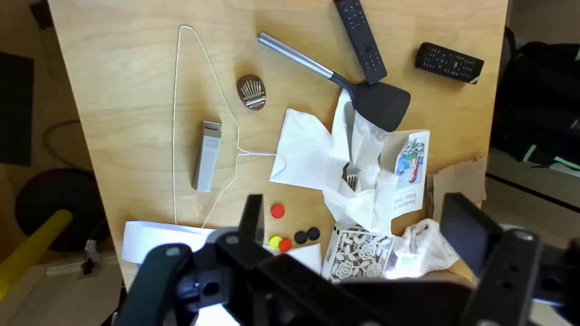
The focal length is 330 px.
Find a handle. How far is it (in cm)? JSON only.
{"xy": [266, 39], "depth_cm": 60.5}
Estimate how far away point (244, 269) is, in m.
0.10
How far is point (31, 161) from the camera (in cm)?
124.5
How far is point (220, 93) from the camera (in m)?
0.64
